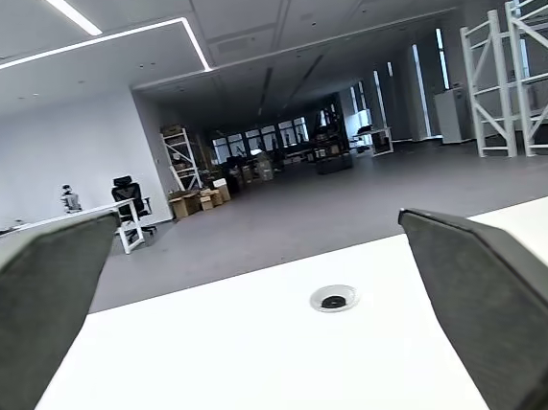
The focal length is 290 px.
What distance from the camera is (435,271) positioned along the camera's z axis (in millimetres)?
78

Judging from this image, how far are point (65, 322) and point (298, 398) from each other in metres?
0.23

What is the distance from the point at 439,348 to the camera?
0.26 m

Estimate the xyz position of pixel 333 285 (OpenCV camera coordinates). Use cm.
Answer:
(8.9, 12.1, 42.9)

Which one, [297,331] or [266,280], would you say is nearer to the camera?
[297,331]

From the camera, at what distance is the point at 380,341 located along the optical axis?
11.22 inches

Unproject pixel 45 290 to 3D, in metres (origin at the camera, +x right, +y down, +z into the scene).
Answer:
(-0.052, 0.020, 0.067)

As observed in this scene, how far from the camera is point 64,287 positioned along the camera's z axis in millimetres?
73

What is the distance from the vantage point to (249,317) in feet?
1.30

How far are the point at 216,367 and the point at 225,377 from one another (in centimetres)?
2.5

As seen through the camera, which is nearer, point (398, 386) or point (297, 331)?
point (398, 386)

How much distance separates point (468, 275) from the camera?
0.06m

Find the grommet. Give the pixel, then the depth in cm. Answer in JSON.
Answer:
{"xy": [333, 300], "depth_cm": 38.7}

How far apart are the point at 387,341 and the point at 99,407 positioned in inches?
11.65

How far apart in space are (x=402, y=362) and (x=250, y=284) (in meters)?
0.30

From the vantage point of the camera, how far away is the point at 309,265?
0.53 m

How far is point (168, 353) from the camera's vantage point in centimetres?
35.9
